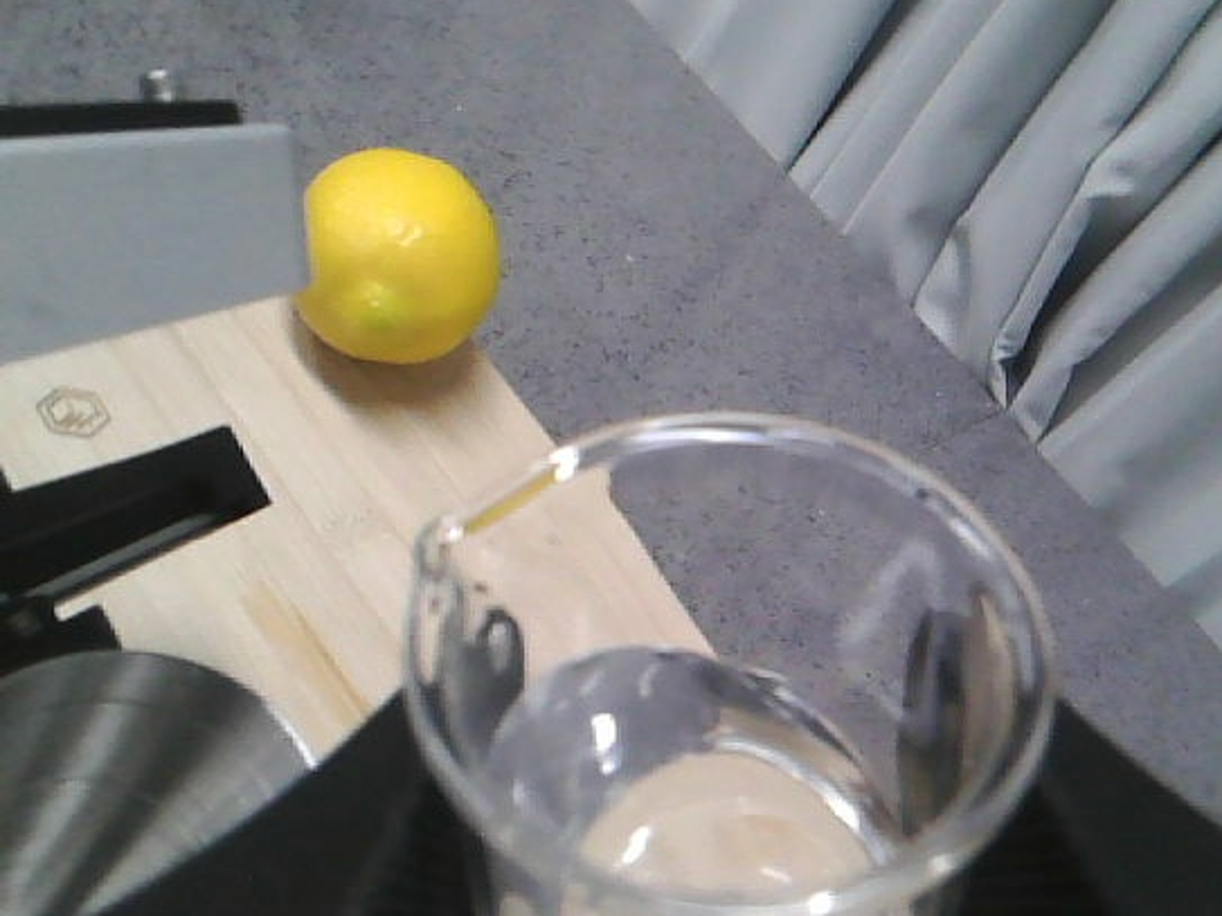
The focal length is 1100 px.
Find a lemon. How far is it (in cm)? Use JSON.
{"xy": [397, 226], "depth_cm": 32.8}
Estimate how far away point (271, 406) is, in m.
0.338
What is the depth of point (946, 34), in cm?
62.1
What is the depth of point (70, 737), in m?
0.128
